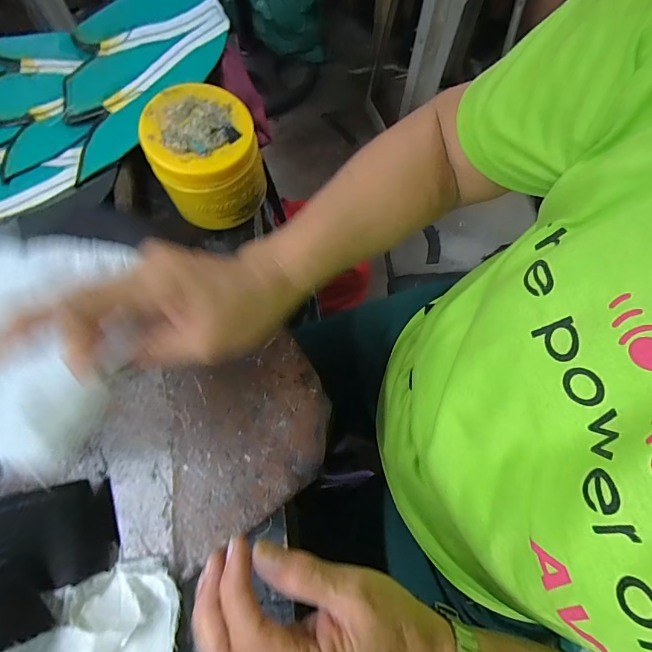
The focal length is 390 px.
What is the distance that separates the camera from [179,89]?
0.337 m

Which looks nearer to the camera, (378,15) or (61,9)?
(61,9)

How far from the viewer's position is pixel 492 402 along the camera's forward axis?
0.813 feet

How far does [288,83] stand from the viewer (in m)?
1.410

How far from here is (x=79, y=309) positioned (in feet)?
0.593

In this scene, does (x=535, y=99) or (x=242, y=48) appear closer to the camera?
(x=535, y=99)

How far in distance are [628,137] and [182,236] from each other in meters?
0.372

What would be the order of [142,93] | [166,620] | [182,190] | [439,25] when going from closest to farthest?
1. [166,620]
2. [182,190]
3. [142,93]
4. [439,25]

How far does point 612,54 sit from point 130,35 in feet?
1.524

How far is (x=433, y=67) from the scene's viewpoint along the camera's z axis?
1011 mm

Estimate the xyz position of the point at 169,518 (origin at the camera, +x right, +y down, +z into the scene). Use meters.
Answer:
(-0.123, 0.151, 0.306)

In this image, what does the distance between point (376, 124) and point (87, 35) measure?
3.587 feet

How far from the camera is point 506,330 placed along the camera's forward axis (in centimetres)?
23.0

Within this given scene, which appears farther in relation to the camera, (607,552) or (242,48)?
(242,48)

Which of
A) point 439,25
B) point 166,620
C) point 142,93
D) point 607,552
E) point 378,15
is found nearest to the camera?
point 607,552

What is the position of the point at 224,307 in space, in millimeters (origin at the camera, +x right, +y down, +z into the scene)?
(-56, -10, 218)

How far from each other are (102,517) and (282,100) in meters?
1.460

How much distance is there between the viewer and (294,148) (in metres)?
1.356

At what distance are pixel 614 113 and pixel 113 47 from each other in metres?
0.491

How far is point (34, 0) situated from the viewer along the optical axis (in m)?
1.200

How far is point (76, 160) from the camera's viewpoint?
412 mm

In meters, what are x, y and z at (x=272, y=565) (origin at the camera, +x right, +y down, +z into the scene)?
(-0.028, 0.125, 0.205)

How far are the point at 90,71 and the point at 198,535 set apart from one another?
490mm
